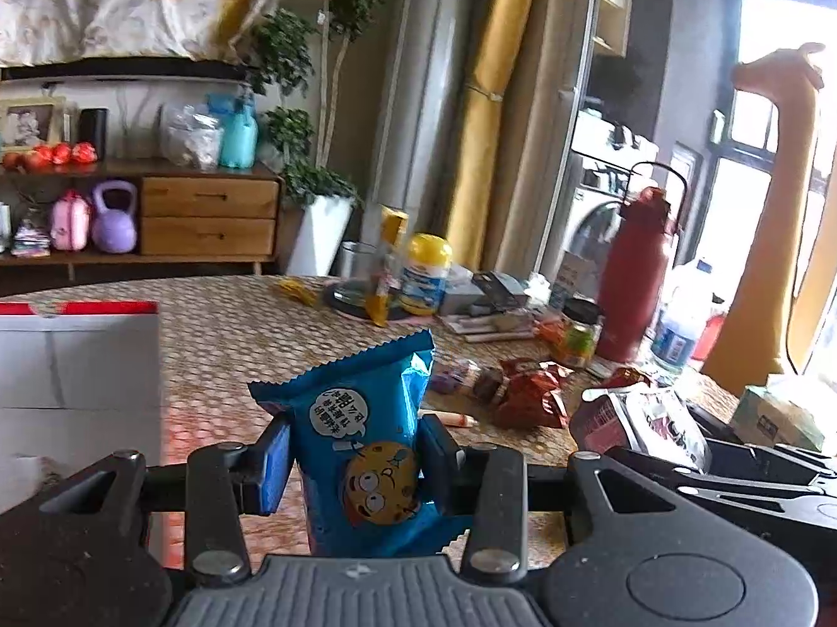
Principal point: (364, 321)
Q1. camera frame is x right, y up, z backward. where is the yellow-lidded canister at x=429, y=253, in cm?
A1. [9.7, 7.7, -63.5]

Q2. Express the location of the blue packet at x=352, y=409 relative to the camera as a 3D vector in cm, with the axes being x right, y up, z backward.
A2. [-0.2, -2.8, -13.3]

